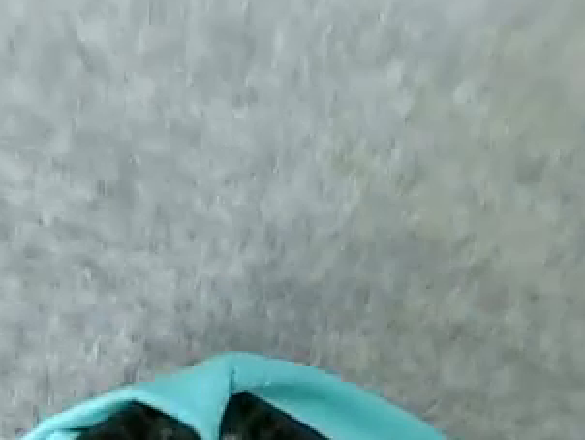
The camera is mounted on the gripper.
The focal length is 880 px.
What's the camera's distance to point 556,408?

25.9 centimeters

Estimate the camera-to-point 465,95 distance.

26.3 centimeters

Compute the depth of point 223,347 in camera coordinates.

23.8 centimeters

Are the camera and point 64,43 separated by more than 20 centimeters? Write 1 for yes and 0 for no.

1

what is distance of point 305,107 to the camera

25.1 centimeters

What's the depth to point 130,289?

23.4 centimeters

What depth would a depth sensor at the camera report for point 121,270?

23.4 centimeters

